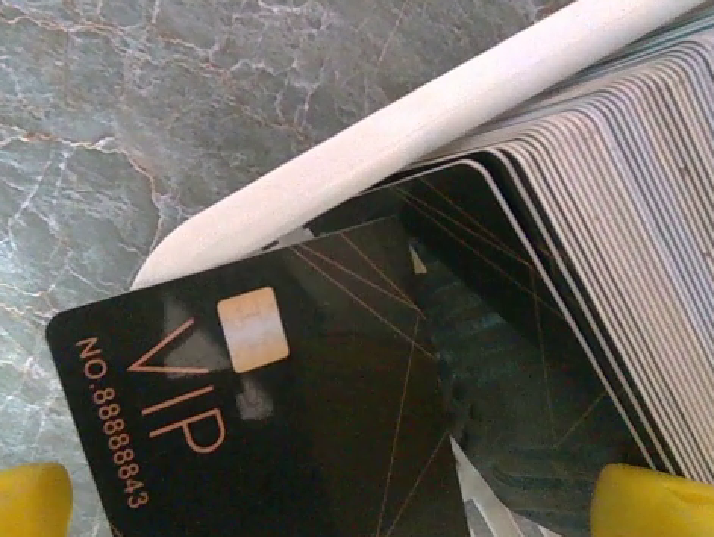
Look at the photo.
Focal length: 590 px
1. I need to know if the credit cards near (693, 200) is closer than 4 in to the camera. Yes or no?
yes
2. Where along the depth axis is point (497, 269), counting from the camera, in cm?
approx. 8.1 cm
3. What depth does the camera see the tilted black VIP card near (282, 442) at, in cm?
approx. 8.1 cm
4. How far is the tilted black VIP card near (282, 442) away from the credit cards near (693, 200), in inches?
approx. 2.4 in
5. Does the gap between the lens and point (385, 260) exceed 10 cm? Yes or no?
no
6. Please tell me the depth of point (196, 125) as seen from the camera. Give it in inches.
approx. 4.6 in
